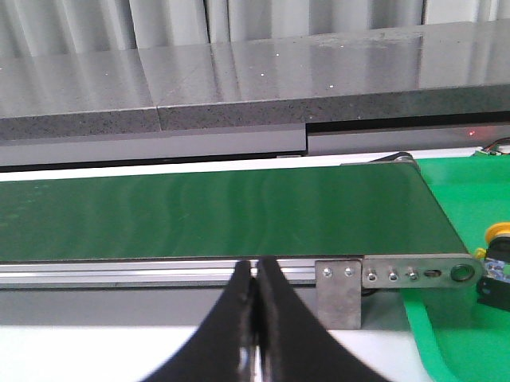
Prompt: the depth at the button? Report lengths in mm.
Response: 318mm

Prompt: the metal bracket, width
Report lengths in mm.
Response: 33mm

